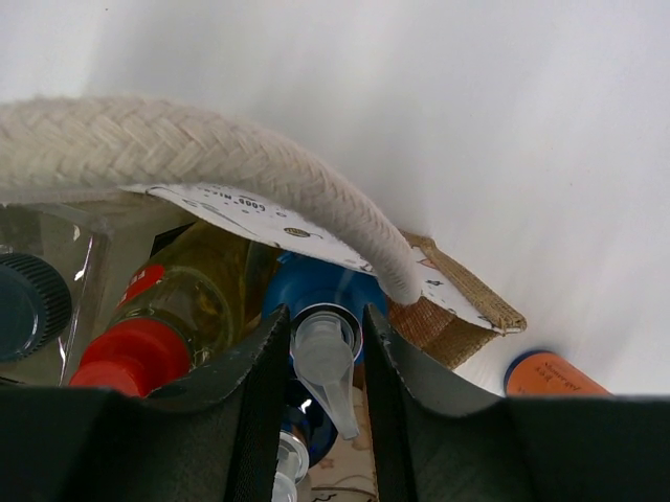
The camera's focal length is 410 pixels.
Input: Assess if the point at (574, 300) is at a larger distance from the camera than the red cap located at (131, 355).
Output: yes
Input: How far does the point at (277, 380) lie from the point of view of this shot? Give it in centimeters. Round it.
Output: The camera is 11 cm from the point at (277, 380).
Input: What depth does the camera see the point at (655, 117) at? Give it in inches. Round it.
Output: About 12 in from the camera.
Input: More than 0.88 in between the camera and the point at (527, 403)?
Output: yes
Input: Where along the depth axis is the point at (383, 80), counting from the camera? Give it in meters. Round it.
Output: 0.29 m from the camera.
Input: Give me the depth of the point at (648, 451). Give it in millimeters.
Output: Close to 32 mm.
